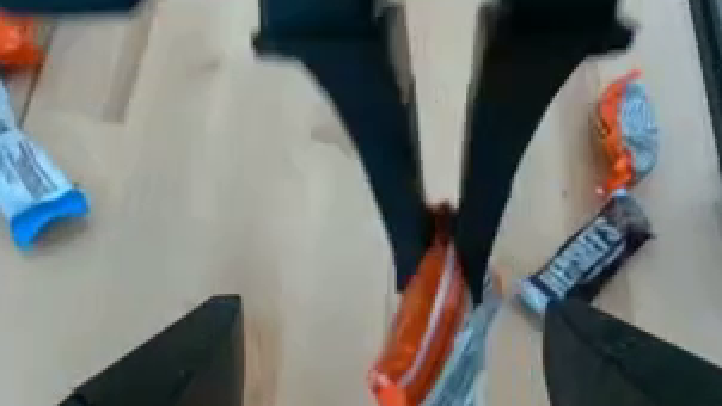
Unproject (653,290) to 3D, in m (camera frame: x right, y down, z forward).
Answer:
(0.143, 0.043, 0.387)

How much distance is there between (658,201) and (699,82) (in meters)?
0.099

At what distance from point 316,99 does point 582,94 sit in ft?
0.503

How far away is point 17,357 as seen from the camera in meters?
0.296

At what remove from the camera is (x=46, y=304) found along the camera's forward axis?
1.011 feet

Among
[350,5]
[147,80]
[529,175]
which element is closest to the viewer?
[350,5]

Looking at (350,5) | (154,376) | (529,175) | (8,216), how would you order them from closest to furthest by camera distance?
(154,376) < (350,5) < (8,216) < (529,175)

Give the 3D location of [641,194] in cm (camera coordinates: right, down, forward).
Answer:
(14.7, -0.5, 41.3)

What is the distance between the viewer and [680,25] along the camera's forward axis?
486mm

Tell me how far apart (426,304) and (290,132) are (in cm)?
21.8

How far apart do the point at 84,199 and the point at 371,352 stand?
0.455 ft

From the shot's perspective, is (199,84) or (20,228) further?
(199,84)

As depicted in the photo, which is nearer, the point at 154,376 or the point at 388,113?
the point at 154,376

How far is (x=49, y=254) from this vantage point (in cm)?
31.8

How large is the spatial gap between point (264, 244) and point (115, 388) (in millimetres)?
271

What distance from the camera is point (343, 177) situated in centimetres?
37.3

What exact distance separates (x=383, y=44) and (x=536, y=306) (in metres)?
0.228

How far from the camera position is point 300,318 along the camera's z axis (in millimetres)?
334

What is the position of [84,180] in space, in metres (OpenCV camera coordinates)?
(-0.123, -0.010, 0.338)

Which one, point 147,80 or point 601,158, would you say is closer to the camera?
point 147,80

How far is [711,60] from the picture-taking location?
477 mm

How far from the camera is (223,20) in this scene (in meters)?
0.399

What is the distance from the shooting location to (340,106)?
16.8 centimetres
